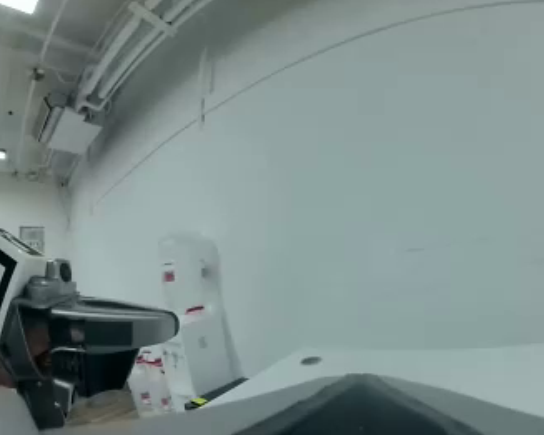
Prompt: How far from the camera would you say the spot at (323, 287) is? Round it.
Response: 1.08 m.

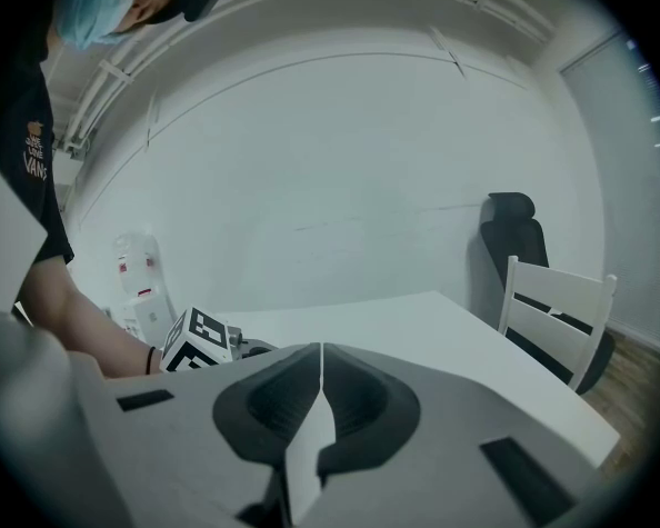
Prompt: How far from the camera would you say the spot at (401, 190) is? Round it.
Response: 0.75 m.

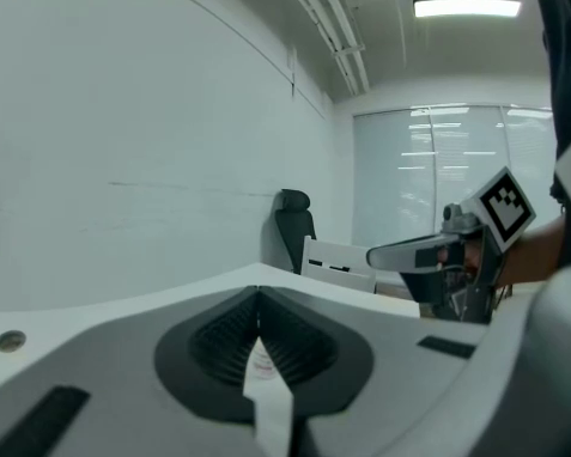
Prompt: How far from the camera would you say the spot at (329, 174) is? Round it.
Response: 2.43 m.

